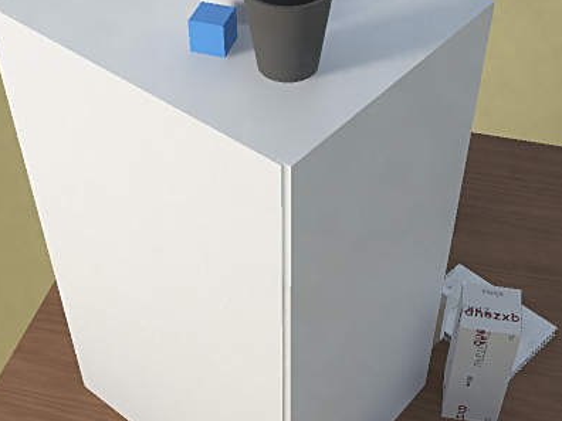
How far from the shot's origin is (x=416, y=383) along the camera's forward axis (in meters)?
1.211

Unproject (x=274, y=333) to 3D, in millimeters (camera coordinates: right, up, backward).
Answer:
(-6, -110, -817)

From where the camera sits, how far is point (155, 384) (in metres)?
1.076

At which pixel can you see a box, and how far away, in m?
[481, 352], 1.103 m

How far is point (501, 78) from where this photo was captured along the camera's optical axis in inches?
110.84

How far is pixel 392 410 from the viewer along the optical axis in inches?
46.37

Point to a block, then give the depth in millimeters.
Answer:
(213, 29), 749 millimeters

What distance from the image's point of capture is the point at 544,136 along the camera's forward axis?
2.615m

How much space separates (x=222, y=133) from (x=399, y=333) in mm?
449

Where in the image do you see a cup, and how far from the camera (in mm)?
[287, 27], 695 mm

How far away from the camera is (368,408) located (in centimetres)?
109.2

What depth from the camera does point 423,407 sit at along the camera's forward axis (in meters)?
1.222

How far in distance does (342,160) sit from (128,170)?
0.210 meters

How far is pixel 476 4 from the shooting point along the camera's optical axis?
82.4 centimetres

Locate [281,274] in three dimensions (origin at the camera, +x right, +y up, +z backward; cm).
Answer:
(0.1, -5.3, -75.3)
